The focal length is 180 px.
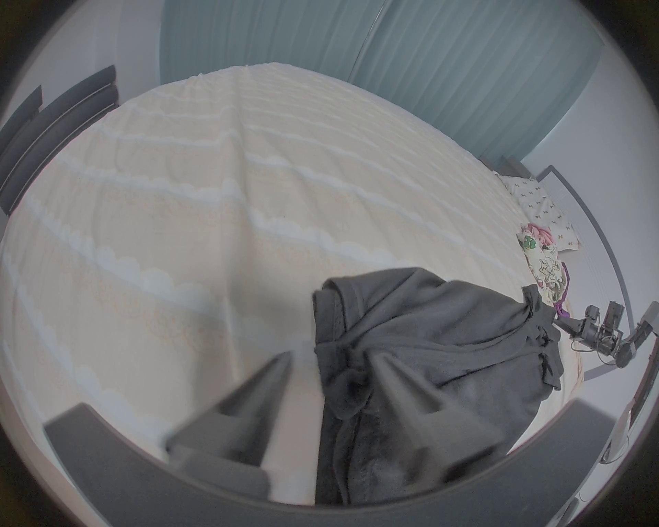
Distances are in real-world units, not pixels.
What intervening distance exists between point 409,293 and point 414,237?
2.68 inches

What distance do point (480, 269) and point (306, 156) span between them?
0.271m

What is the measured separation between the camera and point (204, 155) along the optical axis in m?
0.141

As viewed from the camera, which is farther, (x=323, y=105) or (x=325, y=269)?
(x=323, y=105)

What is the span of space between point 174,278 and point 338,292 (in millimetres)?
107

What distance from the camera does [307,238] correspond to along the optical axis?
13.1cm

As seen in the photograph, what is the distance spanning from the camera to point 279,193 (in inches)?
5.65

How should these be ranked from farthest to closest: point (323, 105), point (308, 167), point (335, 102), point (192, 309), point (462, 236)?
point (335, 102) > point (323, 105) > point (462, 236) > point (308, 167) > point (192, 309)

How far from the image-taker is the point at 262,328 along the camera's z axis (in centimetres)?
9.3

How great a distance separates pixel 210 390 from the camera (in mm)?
68

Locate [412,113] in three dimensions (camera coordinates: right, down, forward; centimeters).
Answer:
(62.1, -112.1, 100.3)

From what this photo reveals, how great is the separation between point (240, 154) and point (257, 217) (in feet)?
0.271

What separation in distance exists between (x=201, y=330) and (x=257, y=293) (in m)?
0.038

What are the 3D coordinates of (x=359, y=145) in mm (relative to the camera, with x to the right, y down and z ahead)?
(47, -185, 246)

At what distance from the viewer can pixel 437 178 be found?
30.1 centimetres

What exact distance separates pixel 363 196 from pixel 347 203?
2.7cm

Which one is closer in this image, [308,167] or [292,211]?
[292,211]

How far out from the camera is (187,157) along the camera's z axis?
0.135 m

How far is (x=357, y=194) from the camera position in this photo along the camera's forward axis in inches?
6.97

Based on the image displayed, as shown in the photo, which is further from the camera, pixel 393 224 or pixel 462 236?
pixel 462 236

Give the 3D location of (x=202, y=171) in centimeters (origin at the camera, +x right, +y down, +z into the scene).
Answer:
(-11.5, -8.4, 13.1)

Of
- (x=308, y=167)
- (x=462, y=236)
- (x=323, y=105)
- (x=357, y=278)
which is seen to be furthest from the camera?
(x=323, y=105)

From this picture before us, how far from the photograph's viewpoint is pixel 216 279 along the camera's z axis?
0.096m
